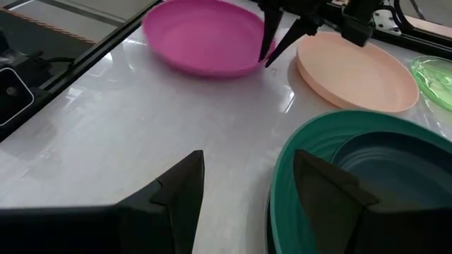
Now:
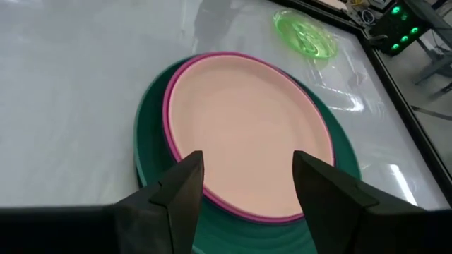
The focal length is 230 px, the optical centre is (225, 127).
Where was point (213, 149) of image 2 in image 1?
hidden
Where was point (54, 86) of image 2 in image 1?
[189, 136]
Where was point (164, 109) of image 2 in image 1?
hidden
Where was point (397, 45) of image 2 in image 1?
out of view
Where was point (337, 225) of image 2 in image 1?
on the gripper
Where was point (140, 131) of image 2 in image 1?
[276, 205]
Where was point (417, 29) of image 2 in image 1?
out of view
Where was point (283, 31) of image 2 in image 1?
[424, 83]
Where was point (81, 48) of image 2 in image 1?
[213, 99]
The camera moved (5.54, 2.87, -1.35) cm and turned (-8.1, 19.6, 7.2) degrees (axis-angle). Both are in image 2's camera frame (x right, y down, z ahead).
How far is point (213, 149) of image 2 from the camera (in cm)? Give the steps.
In image 1: hidden, so can't triangulate
Estimated depth ≈ 21.9 cm
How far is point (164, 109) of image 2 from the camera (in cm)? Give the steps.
In image 1: hidden, so can't triangulate
Estimated depth ≈ 20.2 cm
